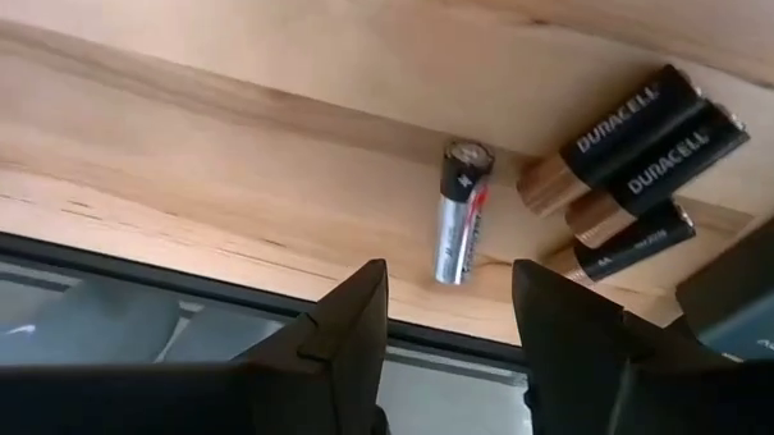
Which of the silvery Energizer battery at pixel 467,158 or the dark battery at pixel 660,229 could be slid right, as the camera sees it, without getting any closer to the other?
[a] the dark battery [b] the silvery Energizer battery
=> a
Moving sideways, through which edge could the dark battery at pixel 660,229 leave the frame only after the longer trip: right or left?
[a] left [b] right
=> a
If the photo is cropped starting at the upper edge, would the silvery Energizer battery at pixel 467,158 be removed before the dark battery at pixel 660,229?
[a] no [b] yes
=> b
